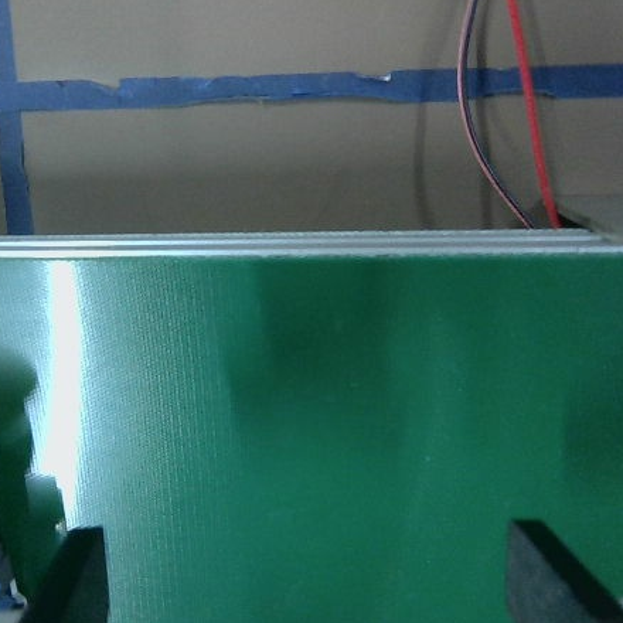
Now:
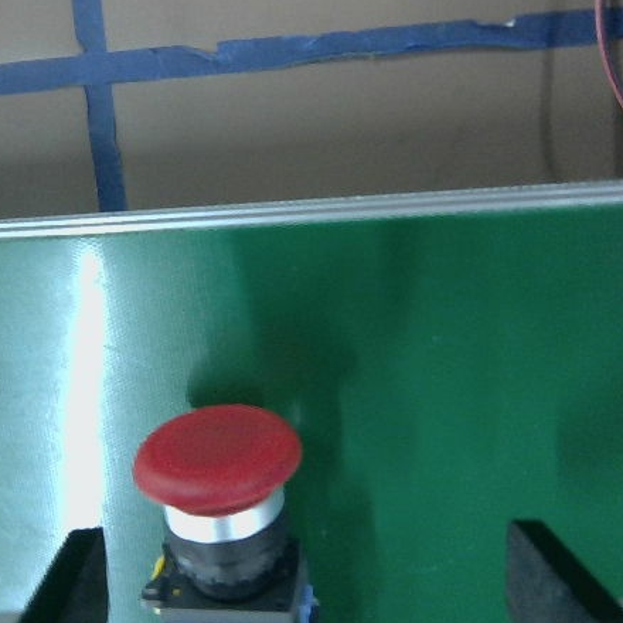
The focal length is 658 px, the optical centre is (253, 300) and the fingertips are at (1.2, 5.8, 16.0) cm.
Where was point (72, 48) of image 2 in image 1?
out of view
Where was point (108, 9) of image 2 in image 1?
[18, 41]
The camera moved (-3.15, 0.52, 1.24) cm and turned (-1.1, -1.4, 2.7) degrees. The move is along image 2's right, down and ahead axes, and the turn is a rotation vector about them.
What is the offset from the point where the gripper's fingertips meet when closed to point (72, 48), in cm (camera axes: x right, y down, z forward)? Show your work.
Match in image 1: out of view, so can't triangulate
Estimated depth ≈ 21.6 cm
Right of the camera = (x − centre x) × depth ÷ focal length = (72 − 253) × 21.6 ÷ 658 = -5.9 cm
Down from the camera = (y − centre y) × depth ÷ focal length = (48 − 300) × 21.6 ÷ 658 = -8.3 cm
From the fingertips = (right, down, depth) − fingertips = (-5.9, -8.3, 21.6) − (1.2, 5.8, 16.0) = (-7.1, -14.1, 5.6) cm
Between the fingers? no
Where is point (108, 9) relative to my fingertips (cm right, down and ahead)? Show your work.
Match in image 1: (18, 41)
Lens distortion: small
Without the rotation = (18, 41) rotated by (1.1, 1.4, -2.7) degrees = (22, 40)
Shift in x = 22 − 108 = -86 px
Pixels from centre = 22 − 253 = -231 px
Depth = (focal length × move right − pixels from centre × move ahead) ÷ shift = (658 × (-3.15) − (-231) × 1.24) ÷ (-86) = (-2072.7 − (-286.44)) ÷ (-86) = -1786.26 ÷ (-86) = 20.8 cm
Right of the camera = (x − centre x) × depth ÷ focal length = (108 − 253) × 20.8 ÷ 658 = -4.6 cm
Down from the camera = (y − centre y) × depth ÷ focal length = (9 − 300) × 20.8 ÷ 658 = -9.2 cm
From the fingertips = (right, down, depth) − fingertips = (-4.6, -9.2, 20.8) − (1.2, 5.8, 16.0) = (-5.8, -15.0, 4.8) cm
Between the fingers? no
